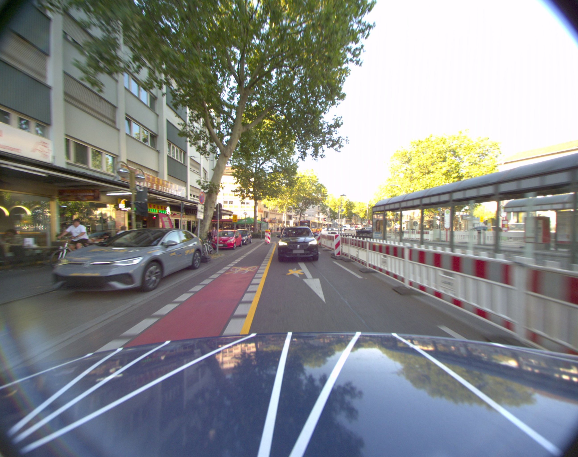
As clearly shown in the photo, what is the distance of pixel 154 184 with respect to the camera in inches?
470

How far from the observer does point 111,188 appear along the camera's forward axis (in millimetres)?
8998

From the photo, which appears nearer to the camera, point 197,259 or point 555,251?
point 197,259

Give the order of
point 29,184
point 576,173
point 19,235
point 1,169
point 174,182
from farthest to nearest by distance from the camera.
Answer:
point 174,182 > point 19,235 > point 29,184 > point 1,169 > point 576,173

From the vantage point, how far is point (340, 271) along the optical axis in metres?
7.61

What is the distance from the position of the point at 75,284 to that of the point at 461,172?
5809 cm

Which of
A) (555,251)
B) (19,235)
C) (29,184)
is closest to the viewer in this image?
(29,184)

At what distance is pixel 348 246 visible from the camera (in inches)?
353

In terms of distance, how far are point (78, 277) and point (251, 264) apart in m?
6.01

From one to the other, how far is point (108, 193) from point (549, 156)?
52047 mm

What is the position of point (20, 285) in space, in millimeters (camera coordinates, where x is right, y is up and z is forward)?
(-7583, -1541, 5700)

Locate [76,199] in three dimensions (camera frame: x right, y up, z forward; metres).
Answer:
(-9.06, 1.31, 8.61)

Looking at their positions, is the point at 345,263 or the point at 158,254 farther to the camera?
the point at 345,263

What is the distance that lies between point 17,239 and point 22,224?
1171 mm

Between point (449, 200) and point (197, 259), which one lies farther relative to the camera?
point (197, 259)

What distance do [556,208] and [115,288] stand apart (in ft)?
63.7

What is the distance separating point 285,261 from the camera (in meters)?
9.06

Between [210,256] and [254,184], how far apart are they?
19.5 metres

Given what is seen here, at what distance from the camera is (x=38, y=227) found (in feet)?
29.2

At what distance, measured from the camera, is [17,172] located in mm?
5923

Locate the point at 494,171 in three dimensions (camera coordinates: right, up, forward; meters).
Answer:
(39.76, 11.42, 39.49)

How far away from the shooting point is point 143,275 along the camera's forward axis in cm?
486

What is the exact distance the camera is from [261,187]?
3018 cm
